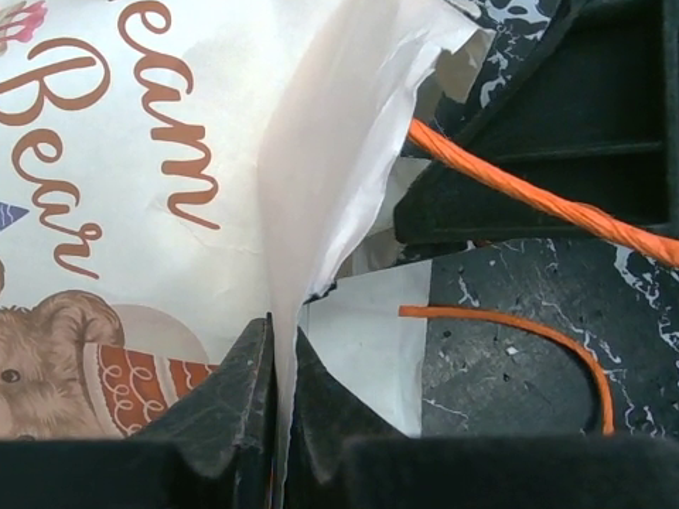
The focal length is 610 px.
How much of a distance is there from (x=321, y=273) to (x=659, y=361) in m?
0.25

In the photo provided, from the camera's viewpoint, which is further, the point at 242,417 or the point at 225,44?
the point at 225,44

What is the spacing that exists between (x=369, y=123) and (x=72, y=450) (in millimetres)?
102

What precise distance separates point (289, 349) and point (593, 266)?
23.8 cm

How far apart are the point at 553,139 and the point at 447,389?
5.85 inches

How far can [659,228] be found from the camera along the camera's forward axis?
0.561 ft

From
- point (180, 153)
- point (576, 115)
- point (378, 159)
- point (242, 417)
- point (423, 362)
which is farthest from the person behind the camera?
point (423, 362)

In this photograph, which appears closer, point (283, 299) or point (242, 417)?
point (242, 417)

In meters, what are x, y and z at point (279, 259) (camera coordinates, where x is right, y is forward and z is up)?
(-0.014, 0.139, -0.001)

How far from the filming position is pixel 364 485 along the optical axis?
32mm

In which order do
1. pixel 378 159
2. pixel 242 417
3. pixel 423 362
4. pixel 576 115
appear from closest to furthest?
pixel 242 417
pixel 378 159
pixel 576 115
pixel 423 362

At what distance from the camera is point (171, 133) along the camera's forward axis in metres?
0.14

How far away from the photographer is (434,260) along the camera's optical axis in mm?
299

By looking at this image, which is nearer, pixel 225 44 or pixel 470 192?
pixel 225 44

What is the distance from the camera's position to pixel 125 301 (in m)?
0.15

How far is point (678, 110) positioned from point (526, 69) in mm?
40

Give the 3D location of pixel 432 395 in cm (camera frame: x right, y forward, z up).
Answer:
(4.3, 29.3, -6.6)

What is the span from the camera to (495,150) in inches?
7.45

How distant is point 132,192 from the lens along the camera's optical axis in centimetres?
14.6

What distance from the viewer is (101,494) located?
3.1 cm

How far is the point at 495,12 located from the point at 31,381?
27.6cm

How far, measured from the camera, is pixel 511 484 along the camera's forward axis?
0.106 feet

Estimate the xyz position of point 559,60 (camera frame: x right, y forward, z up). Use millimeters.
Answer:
(61, 178, 55)
